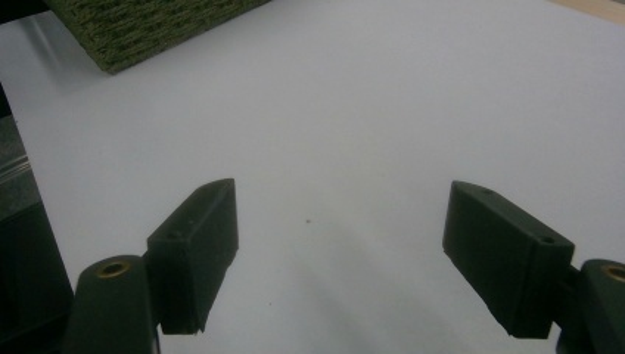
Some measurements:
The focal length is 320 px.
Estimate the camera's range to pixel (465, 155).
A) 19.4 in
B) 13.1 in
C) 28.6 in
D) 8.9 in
D
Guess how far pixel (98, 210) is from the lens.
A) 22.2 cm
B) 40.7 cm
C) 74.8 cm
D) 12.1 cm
A
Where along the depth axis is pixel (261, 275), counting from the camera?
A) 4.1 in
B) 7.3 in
B
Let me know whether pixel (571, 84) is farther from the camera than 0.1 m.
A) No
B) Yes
B
